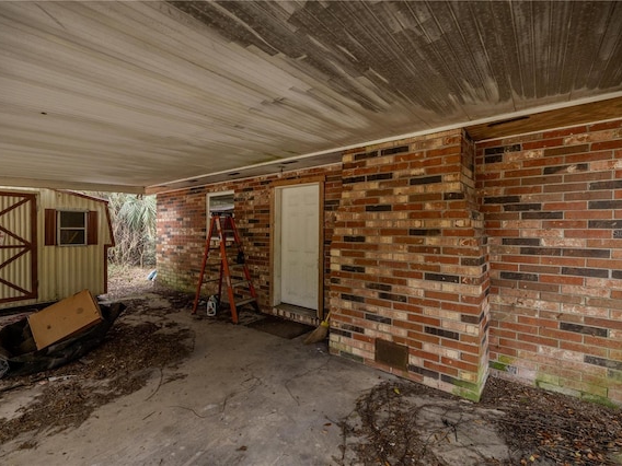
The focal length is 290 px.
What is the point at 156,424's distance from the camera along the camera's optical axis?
208 centimetres

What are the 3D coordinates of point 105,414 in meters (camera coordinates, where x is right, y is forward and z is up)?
(-1.59, 2.21, -1.40)

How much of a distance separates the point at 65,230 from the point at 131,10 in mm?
6349

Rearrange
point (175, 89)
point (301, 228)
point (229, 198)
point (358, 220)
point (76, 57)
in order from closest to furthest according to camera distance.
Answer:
point (76, 57) < point (175, 89) < point (358, 220) < point (301, 228) < point (229, 198)

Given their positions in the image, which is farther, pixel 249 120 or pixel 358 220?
pixel 358 220

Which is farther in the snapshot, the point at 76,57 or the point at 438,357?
the point at 438,357

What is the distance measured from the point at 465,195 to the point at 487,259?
672 mm

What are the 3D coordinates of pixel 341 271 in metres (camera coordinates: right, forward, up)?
(0.33, 3.29, -0.43)

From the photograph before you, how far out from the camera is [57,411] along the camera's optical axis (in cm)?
223

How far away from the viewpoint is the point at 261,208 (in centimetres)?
495

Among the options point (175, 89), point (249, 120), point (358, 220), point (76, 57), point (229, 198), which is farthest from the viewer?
point (229, 198)

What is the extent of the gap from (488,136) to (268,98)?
6.81ft

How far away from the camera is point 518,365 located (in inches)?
107

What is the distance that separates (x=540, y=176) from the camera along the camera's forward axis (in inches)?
103

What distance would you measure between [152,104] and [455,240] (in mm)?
2636

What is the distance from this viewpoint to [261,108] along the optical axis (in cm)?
220

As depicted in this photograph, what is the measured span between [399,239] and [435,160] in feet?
2.59

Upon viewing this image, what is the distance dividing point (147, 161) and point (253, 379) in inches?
121

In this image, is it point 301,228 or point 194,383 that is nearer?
point 194,383

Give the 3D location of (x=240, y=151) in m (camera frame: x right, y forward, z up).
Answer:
(-0.84, 3.44, 0.96)

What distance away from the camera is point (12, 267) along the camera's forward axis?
5169 millimetres

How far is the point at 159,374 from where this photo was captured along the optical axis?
2820 mm

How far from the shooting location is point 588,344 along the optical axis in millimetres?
2426
